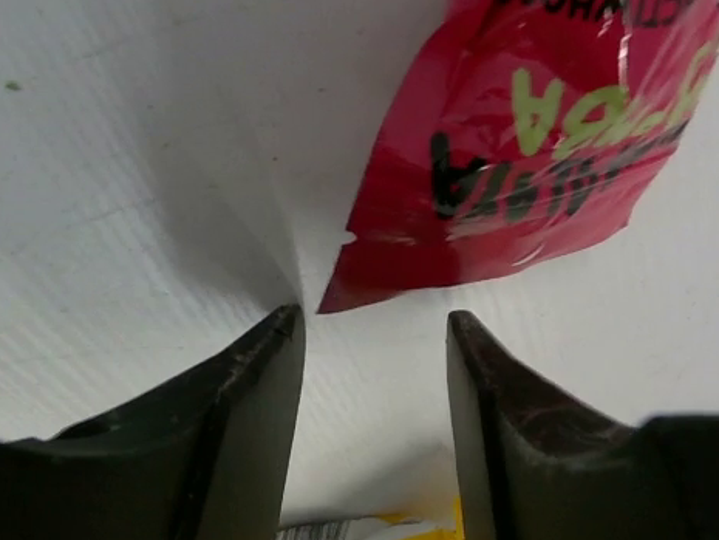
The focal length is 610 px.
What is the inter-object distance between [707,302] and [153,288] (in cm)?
15.2

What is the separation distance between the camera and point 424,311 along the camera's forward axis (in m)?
0.159

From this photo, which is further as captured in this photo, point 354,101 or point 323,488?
point 323,488

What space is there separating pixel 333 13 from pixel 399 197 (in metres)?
0.043

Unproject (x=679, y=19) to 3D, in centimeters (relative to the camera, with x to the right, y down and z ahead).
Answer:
(4.5, -3.6, 8.2)

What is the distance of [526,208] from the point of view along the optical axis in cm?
10.0

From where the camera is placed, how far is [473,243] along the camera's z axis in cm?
10.4

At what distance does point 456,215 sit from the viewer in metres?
0.095

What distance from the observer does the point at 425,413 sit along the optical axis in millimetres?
182

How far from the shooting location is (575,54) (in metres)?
0.082

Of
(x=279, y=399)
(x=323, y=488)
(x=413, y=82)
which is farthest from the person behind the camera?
(x=323, y=488)

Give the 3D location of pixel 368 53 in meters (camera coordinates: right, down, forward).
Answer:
(0.002, -0.042, 0.118)

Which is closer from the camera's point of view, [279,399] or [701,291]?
[279,399]

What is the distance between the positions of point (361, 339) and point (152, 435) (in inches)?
3.63

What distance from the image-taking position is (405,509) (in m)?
0.210

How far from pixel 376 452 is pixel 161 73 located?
12.7cm

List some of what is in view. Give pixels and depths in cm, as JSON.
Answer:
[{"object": "red packet", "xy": [562, 109], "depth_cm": 8.5}]

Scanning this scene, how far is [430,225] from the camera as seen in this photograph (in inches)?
3.79
